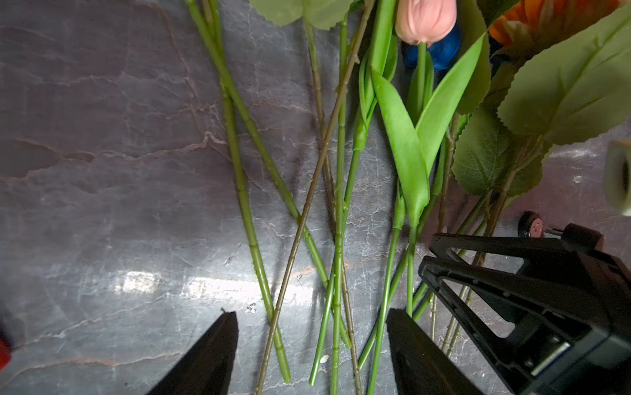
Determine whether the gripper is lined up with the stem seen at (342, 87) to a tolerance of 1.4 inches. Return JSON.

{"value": false}

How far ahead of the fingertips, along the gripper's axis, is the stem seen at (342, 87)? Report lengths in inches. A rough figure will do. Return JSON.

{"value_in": 3}

